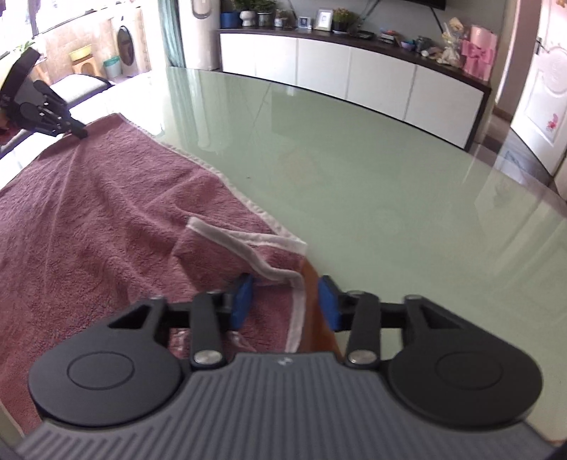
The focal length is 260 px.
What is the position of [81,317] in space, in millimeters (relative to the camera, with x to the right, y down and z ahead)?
(-151, 73, 141)

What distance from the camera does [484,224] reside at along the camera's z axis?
209mm

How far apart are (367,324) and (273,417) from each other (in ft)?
0.13

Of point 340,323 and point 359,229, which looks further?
point 359,229

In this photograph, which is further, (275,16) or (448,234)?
(275,16)

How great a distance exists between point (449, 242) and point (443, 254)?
18mm

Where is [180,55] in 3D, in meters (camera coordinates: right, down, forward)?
(-0.923, -1.439, 1.847)

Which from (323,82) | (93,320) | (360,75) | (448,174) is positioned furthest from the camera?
(323,82)

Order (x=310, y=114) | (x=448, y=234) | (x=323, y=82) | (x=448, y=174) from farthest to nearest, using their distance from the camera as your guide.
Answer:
1. (x=323, y=82)
2. (x=310, y=114)
3. (x=448, y=174)
4. (x=448, y=234)

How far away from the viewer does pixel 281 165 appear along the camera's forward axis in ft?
0.86

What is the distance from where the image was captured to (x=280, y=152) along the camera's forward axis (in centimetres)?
27.7

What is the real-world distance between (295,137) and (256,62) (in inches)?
65.97

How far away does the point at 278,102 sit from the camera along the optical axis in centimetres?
37.5

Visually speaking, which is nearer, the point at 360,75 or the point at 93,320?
the point at 93,320

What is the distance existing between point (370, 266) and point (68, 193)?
1.055ft

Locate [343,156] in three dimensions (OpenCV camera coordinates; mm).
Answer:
(62, -67, 274)

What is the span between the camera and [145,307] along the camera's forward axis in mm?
76

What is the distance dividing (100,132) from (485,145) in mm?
1986

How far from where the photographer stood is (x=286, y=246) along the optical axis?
0.546 ft

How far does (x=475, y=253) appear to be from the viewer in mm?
186

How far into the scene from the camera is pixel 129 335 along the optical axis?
0.06 m

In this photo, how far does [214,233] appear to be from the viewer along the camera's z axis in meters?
0.15

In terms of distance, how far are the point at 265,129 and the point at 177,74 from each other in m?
0.40
